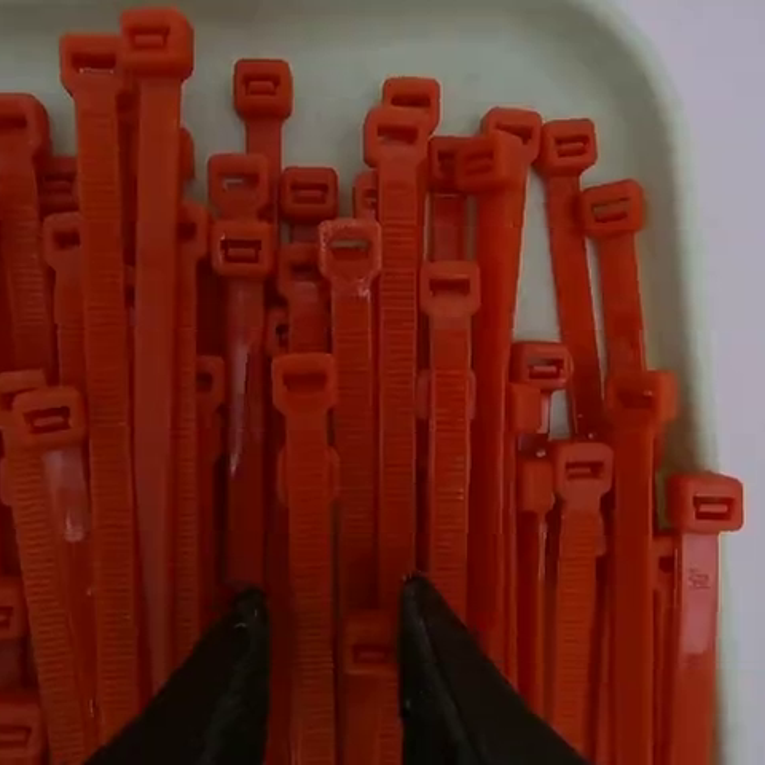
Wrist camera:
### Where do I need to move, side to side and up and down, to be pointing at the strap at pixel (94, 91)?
left: 35 mm, up: 72 mm

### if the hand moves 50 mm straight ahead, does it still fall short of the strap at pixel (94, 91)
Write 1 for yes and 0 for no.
0

